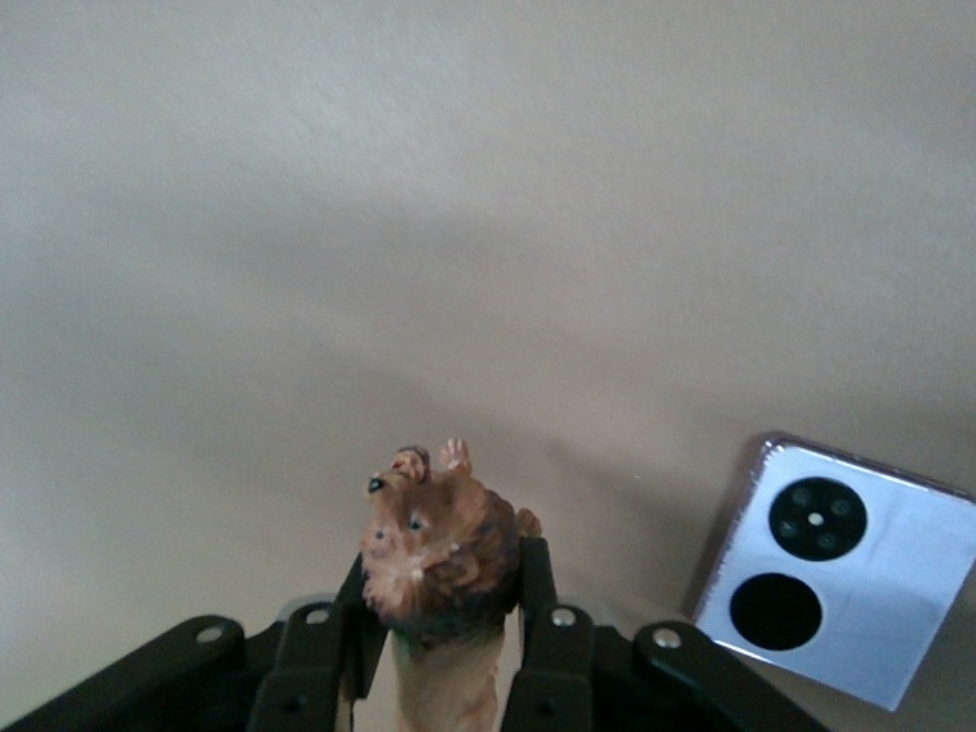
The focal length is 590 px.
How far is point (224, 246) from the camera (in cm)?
27.0
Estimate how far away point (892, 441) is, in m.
0.21
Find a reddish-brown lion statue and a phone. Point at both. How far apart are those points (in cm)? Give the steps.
Reddish-brown lion statue: pixel (435, 561), depth ≈ 11.3 cm
Phone: pixel (830, 568), depth ≈ 20.7 cm
Offset in the image plane ≈ 13.4 cm
Depth offset = 20.7 − 11.3 = 9.4 cm
Straight-line distance = √(offset in the image plane² + depth offset²) = √(13.4² + 9.4²) = 16.4 cm
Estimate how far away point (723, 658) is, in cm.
10.5
